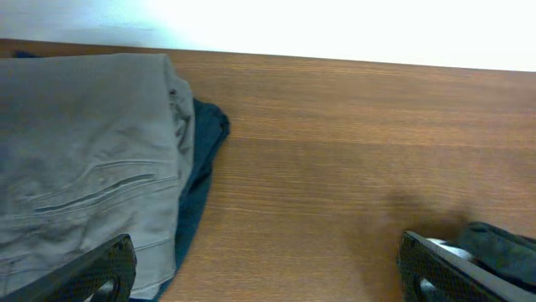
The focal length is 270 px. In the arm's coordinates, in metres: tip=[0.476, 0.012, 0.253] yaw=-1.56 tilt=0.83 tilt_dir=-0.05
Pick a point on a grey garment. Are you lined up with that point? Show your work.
Grey garment: at (85, 169)
Where the gripper would land, going straight down: (252, 254)
Gap right in the image: about -0.175 m
Gap up in the image: about 0.078 m
Image right, in the arm's axes = (cos(yaw), sin(yaw)) = (cos(-1.56), sin(-1.56)) = (0.011, -1.000)
Image up, in the arm's axes = (-sin(yaw), cos(yaw)) = (1.000, 0.011)
Move = gap right * image right + gap up * image up = -0.175 * (0.011, -1.000) + 0.078 * (1.000, 0.011) = (0.076, 0.176) m
New position = tip + move = (0.476, 0.012) + (0.076, 0.176) = (0.552, 0.188) m
Distance to move = sqrt(0.076^2 + 0.176^2) = 0.192 m
Lined up (within 0.02 m)? 0.192 >= 0.02, so no
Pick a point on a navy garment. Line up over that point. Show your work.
Navy garment: at (202, 169)
Where the gripper would land, going straight down: (252, 254)
Gap right in the image: about -0.067 m
Gap up in the image: about 0.099 m
Image right, in the arm's axes = (cos(yaw), sin(yaw)) = (cos(-1.56), sin(-1.56)) = (0.011, -1.000)
Image up, in the arm's axes = (-sin(yaw), cos(yaw)) = (1.000, 0.011)
Move = gap right * image right + gap up * image up = -0.067 * (0.011, -1.000) + 0.099 * (1.000, 0.011) = (0.098, 0.068) m
New position = tip + move = (0.476, 0.012) + (0.098, 0.068) = (0.574, 0.080) m
Distance to move = sqrt(0.098^2 + 0.068^2) = 0.119 m
Lined up already (within 0.02 m)? 0.119 >= 0.02, so no
